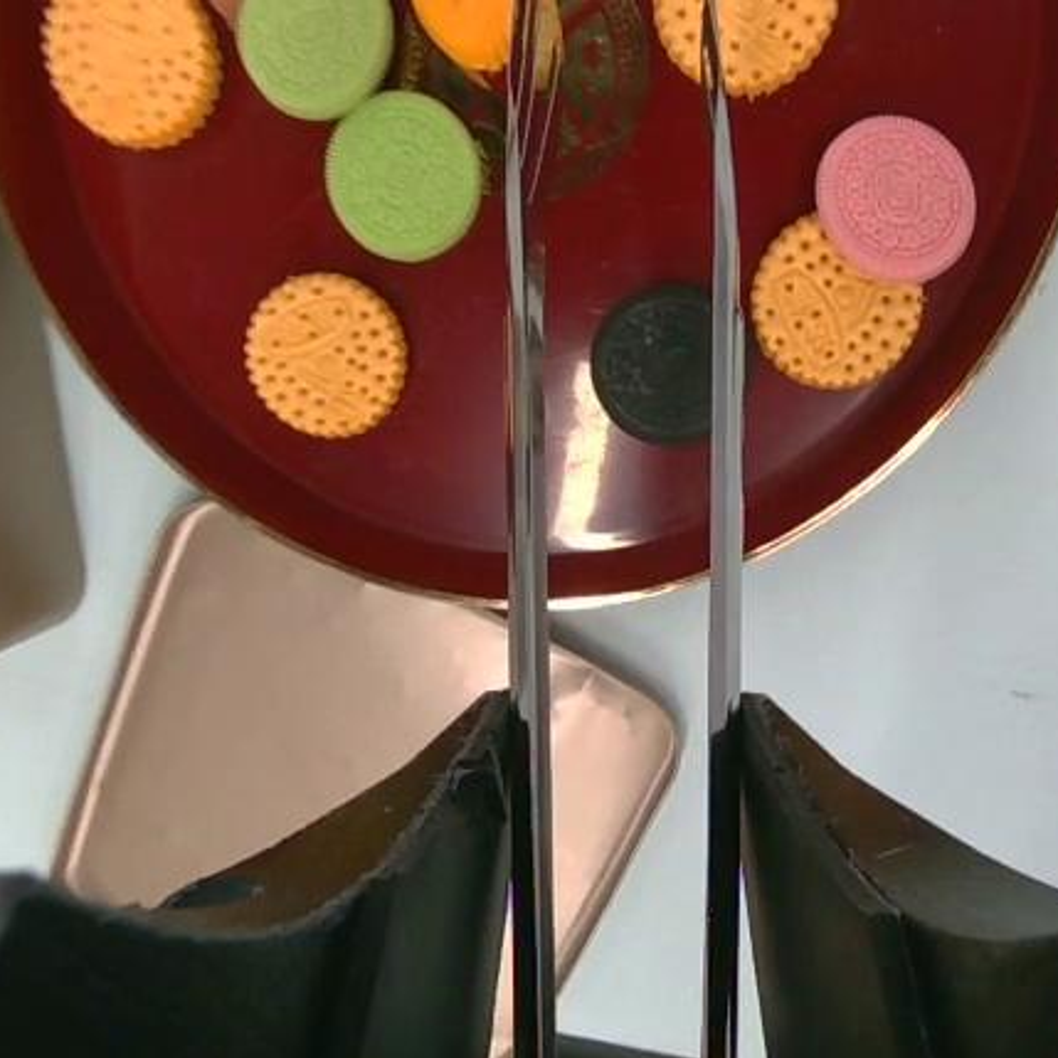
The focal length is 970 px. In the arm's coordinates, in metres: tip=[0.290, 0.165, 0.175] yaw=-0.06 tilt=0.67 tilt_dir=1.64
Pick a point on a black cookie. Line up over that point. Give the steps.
Black cookie: at (652, 344)
Spot straight below the gripper: (676, 549)
Error right in the picture: about -0.007 m
Error up in the picture: about 0.059 m
Picture right, in the arm's axes = (cos(yaw), sin(yaw)) = (cos(-0.06), sin(-0.06)) = (0.998, -0.060)
Picture up, in the arm's axes = (-sin(yaw), cos(yaw)) = (0.060, 0.998)
Move = error right * picture right + error up * picture up = -0.007 * (0.998, -0.060) + 0.059 * (0.060, 0.998) = (-0.003, 0.059) m
New position = tip + move = (0.290, 0.165) + (-0.003, 0.059) = (0.287, 0.224) m
Distance to move = sqrt((-0.003)^2 + 0.059^2) = 0.059 m
Lined up to begin with (within 0.02 m)? 0.059 >= 0.02, so no
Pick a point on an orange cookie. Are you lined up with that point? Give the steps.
Orange cookie: at (837, 326)
Spot straight below the gripper: (676, 549)
Error right in the picture: about 0.044 m
Error up in the picture: about 0.064 m
Picture right, in the arm's axes = (cos(yaw), sin(yaw)) = (cos(-0.06), sin(-0.06)) = (0.998, -0.060)
Picture up, in the arm's axes = (-sin(yaw), cos(yaw)) = (0.060, 0.998)
Move = error right * picture right + error up * picture up = 0.044 * (0.998, -0.060) + 0.064 * (0.060, 0.998) = (0.048, 0.061) m
New position = tip + move = (0.290, 0.165) + (0.048, 0.061) = (0.338, 0.226) m
Distance to move = sqrt(0.048^2 + 0.061^2) = 0.078 m
Lined up (within 0.02 m)? 0.078 >= 0.02, so no
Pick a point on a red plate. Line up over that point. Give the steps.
Red plate: at (159, 247)
Spot straight below the gripper: (676, 549)
Error right in the picture: about -0.156 m
Error up in the picture: about 0.089 m
Picture right, in the arm's axes = (cos(yaw), sin(yaw)) = (cos(-0.06), sin(-0.06)) = (0.998, -0.060)
Picture up, in the arm's axes = (-sin(yaw), cos(yaw)) = (0.060, 0.998)
Move = error right * picture right + error up * picture up = -0.156 * (0.998, -0.060) + 0.089 * (0.060, 0.998) = (-0.150, 0.098) m
New position = tip + move = (0.290, 0.165) + (-0.150, 0.098) = (0.140, 0.263) m
Distance to move = sqrt((-0.150)^2 + 0.098^2) = 0.179 m
Lined up to begin with (within 0.02 m)? 0.179 >= 0.02, so no
